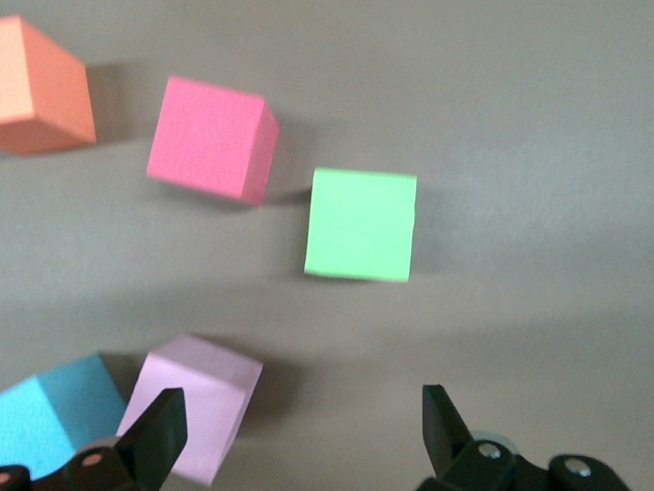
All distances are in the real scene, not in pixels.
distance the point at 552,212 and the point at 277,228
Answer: My estimate is 20.1 cm.
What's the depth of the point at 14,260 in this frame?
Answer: Estimated at 30.1 cm.
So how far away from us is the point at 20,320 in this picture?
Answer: Roughly 30.1 cm from the viewpoint.
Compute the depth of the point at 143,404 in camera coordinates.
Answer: 23.7 cm, roughly.
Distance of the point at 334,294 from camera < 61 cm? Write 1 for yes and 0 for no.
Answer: 1
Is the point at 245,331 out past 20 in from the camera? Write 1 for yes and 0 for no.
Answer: 0
